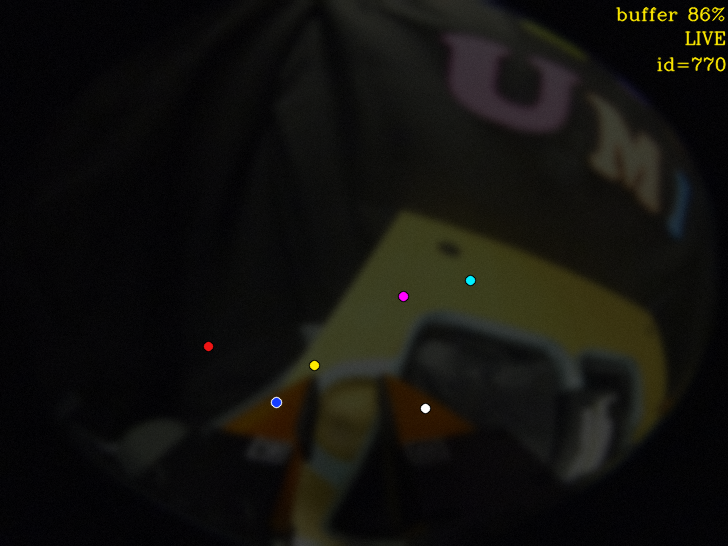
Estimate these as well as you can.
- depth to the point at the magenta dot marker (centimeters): 37.2
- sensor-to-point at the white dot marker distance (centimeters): 9.3
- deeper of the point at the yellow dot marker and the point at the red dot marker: point at the red dot marker
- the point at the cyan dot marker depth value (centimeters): 43.1
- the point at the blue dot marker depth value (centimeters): 9.7
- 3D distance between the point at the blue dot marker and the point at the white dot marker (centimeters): 7.1
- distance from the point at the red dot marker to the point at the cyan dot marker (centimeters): 69.6
